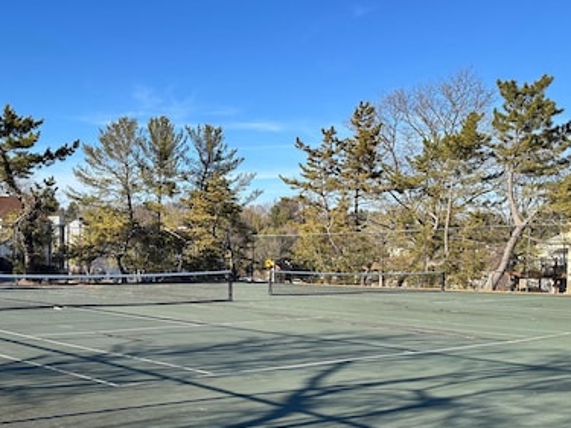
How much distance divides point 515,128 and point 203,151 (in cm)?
1857

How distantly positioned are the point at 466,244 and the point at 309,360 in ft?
81.3

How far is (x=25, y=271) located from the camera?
115ft

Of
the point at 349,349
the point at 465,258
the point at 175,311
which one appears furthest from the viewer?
the point at 465,258

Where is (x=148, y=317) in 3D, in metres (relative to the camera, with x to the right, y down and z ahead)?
(-3.16, 2.39, 15.22)

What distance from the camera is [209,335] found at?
1175cm

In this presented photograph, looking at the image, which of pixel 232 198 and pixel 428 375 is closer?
pixel 428 375

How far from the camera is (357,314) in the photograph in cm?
1693

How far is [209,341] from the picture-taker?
429 inches

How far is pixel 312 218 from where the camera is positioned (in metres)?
39.1

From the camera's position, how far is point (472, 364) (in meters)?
8.95

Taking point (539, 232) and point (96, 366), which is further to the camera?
point (539, 232)

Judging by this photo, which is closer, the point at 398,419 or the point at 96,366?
the point at 398,419

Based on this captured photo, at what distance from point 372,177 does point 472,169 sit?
18.9ft

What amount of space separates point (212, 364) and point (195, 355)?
854 mm

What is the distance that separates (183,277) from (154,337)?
2779cm

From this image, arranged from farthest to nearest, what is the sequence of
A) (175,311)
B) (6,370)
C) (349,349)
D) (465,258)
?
(465,258) > (175,311) > (349,349) > (6,370)

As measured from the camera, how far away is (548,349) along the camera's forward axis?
1081cm

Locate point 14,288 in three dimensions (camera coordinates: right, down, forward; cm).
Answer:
(-1173, 320, 2806)

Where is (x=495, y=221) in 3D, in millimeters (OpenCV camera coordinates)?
(10125, 439, 34145)

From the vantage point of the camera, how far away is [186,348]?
10.0m

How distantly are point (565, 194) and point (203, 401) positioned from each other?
2694cm

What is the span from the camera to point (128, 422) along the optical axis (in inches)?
208
